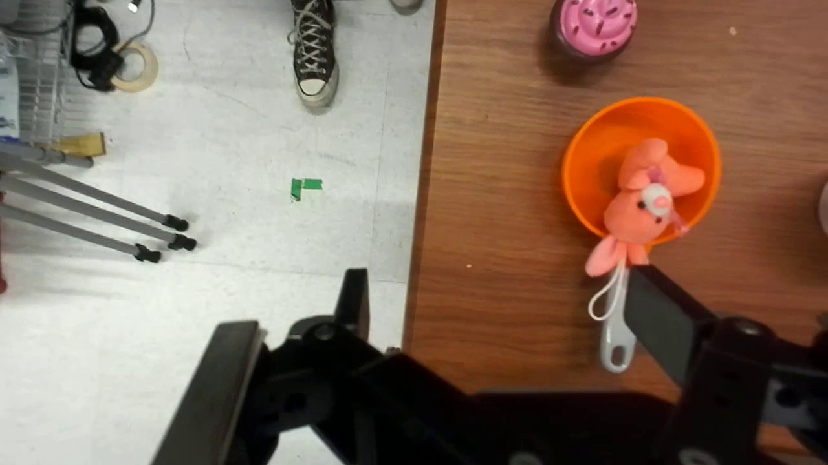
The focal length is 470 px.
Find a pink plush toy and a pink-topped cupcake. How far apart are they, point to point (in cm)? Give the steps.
Pink plush toy: pixel (628, 216), depth: about 27.4 cm
Pink-topped cupcake: pixel (596, 26), depth: about 26.9 cm
Gap in the image plane: about 11.0 cm
Depth gap = 27.4 - 26.9 = 0.5 cm
Distance = sqrt(gap in the image plane^2 + depth gap^2) = sqrt(11.0^2 + 0.5^2) = 11.0 cm
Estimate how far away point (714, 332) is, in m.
0.117
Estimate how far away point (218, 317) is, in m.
1.095
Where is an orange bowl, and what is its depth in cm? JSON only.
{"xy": [601, 152], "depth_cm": 31.1}
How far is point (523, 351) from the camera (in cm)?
31.9
